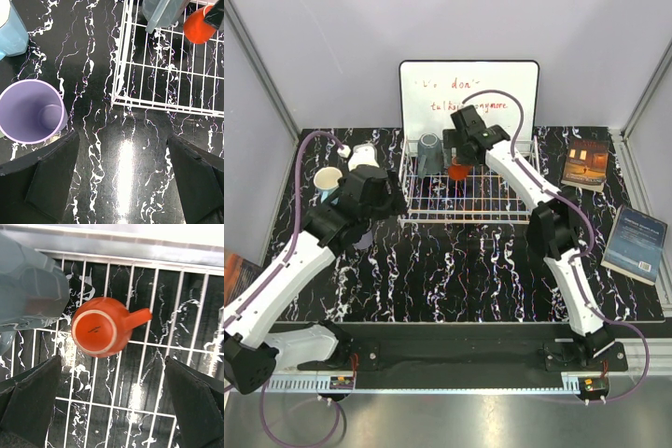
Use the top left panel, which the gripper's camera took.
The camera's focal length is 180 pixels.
**Question:** how much to nudge the hand left or right for the light blue mug near (0,32)
[cm]
**Answer:** Left by 18.7 centimetres.

**Question:** What is the depth gap between the gripper fingertips and the light blue mug near (0,32), along the approach direction only (cm)?
**Answer:** 18.1 centimetres.

